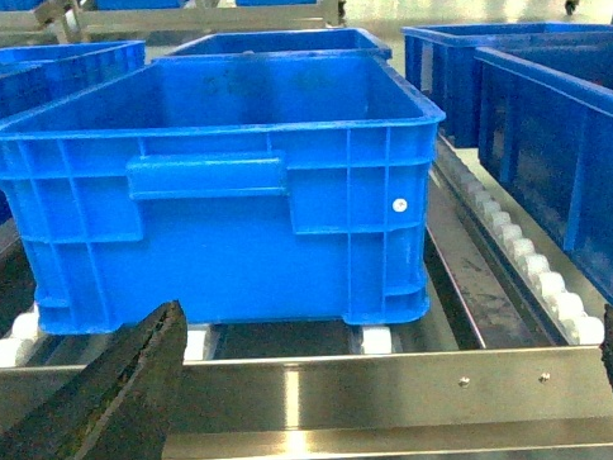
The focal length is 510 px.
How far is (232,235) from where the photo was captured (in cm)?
35.6

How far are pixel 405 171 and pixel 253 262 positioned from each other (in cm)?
12.5

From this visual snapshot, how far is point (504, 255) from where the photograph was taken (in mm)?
539

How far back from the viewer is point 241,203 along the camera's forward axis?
0.346m

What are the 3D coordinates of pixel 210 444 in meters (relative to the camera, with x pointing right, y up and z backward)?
(-0.067, -0.152, -0.360)

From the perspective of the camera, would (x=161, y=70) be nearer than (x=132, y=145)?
No

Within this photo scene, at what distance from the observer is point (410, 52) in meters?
1.026

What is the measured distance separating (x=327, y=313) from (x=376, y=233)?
7.5cm

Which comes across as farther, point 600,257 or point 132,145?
point 600,257

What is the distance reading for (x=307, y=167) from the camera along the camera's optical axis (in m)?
0.333

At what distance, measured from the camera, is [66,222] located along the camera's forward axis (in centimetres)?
35.9

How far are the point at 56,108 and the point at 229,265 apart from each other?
218 mm

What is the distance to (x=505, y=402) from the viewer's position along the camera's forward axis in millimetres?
349

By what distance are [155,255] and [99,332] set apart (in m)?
0.086

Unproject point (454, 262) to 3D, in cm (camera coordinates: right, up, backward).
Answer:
(13.1, -3.0, -44.7)

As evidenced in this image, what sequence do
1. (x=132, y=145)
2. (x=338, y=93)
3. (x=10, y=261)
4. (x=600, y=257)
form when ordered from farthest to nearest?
(x=338, y=93), (x=10, y=261), (x=600, y=257), (x=132, y=145)

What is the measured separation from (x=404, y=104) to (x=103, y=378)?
0.393 m

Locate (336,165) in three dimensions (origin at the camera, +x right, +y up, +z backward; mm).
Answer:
(20, 42, -333)

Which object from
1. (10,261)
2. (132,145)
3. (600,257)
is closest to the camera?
(132,145)

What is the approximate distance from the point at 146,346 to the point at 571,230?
481 mm

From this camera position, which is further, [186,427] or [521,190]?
[521,190]

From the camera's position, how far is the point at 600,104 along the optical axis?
38.4 cm

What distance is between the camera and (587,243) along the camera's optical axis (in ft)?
1.489
